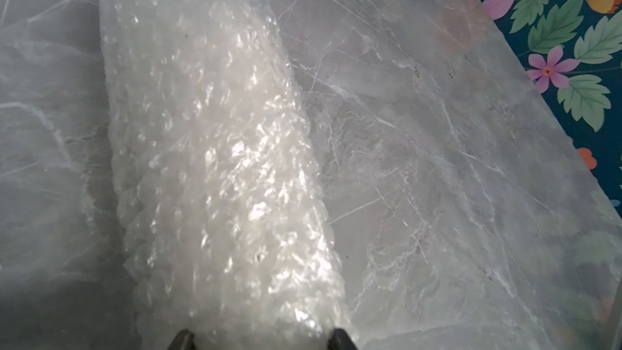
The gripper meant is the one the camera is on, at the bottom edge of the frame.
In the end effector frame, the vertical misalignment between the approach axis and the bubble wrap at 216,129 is 52 mm up.
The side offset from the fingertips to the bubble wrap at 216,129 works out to 17 mm left.
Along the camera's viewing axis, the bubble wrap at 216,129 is 103 mm out.
